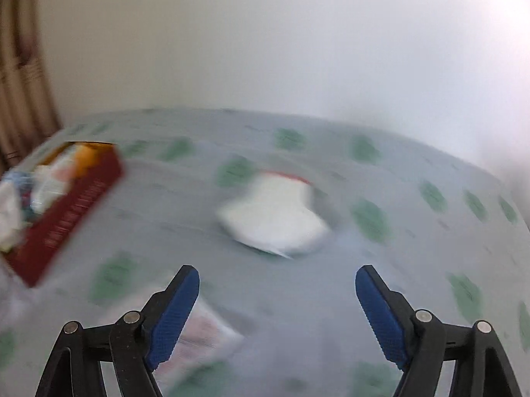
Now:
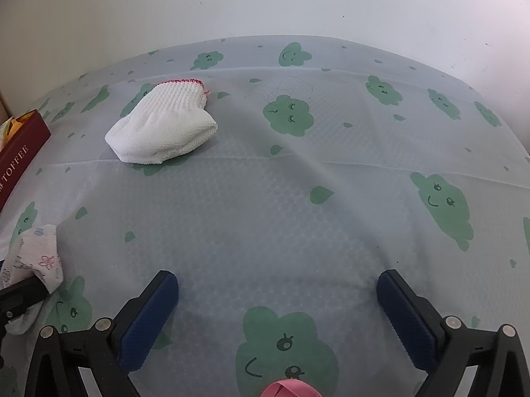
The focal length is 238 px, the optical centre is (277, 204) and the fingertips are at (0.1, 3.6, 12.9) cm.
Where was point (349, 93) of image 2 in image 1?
[410, 200]
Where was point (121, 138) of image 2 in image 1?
[245, 224]
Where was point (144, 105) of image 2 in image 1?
[264, 196]
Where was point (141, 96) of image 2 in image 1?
[239, 172]
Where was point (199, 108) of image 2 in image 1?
[311, 210]
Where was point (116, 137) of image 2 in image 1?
[239, 222]
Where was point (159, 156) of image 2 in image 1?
[283, 251]
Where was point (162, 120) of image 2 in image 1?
[286, 220]
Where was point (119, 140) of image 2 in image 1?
[243, 226]
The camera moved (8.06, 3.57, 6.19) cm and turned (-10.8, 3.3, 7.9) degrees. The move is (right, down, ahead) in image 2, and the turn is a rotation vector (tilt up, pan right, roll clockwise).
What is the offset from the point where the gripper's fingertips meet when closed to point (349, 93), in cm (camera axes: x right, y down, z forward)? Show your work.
Match in image 1: (410, 200)
Lens distortion: too large to triangulate
Depth by eye: about 22.4 cm
Right of the camera: about 7.5 cm
Down from the camera: about -11.8 cm
Offset = (right, down, depth) - fingertips = (7.5, -11.8, 22.4) - (0.1, 3.6, 12.9) = (7.4, -15.4, 9.5) cm
Would closing now pinch that exact spot? no
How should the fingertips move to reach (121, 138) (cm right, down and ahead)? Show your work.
Match in image 1: (245, 224)
Lens distortion: too large to triangulate
Depth by eye: about 15.3 cm
Right of the camera: about -12.4 cm
Down from the camera: about -5.2 cm
Offset = (right, down, depth) - fingertips = (-12.4, -5.2, 15.3) - (0.1, 3.6, 12.9) = (-12.5, -8.8, 2.4) cm
Would closing now pinch that exact spot? no
